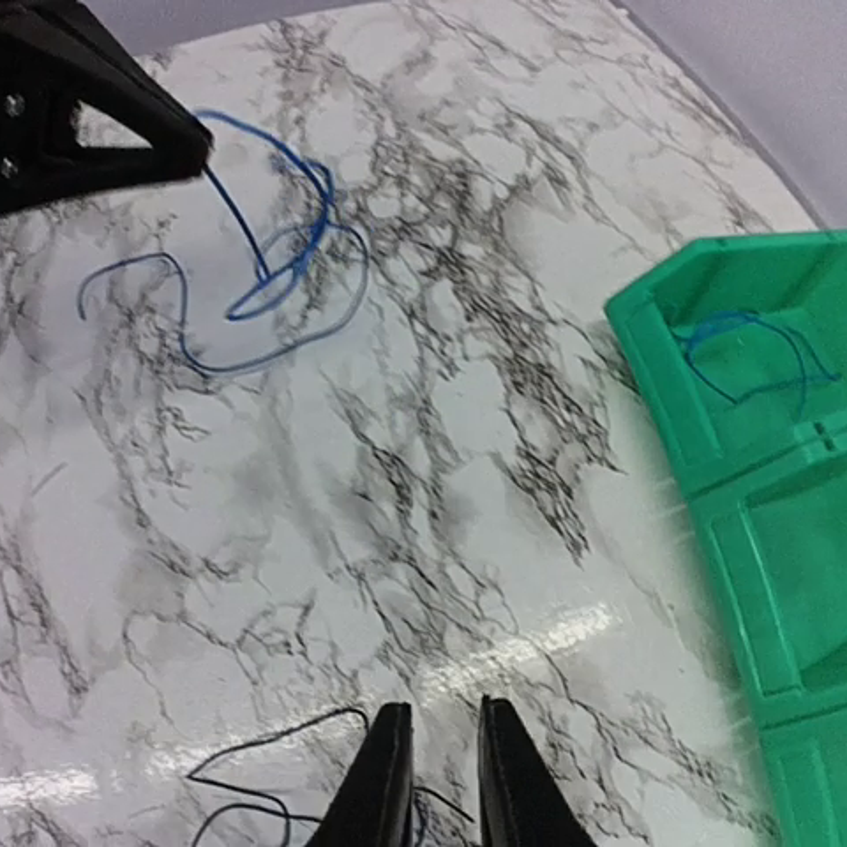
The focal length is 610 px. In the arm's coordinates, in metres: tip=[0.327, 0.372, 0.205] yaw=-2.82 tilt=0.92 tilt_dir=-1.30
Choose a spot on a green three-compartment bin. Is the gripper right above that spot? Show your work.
Green three-compartment bin: at (817, 433)
Going straight down, the gripper lands at: (417, 712)
Gap right in the picture ~ 0.183 m
Gap up in the picture ~ 0.107 m
Picture right, in the arm's axes = (cos(yaw), sin(yaw)) = (cos(-2.82), sin(-2.82)) = (-0.949, -0.316)
Picture up, in the arm's axes = (-sin(yaw), cos(yaw)) = (0.316, -0.949)
Move = gap right * picture right + gap up * picture up = 0.183 * (-0.949, -0.316) + 0.107 * (0.316, -0.949) = (-0.140, -0.159) m
Target = tip + move = (0.327, 0.372) + (-0.140, -0.159) = (0.187, 0.213) m
Distance to move = sqrt((-0.140)**2 + (-0.159)**2) = 0.212 m
Lined up (within 0.02 m)? 0.212 >= 0.02, so no
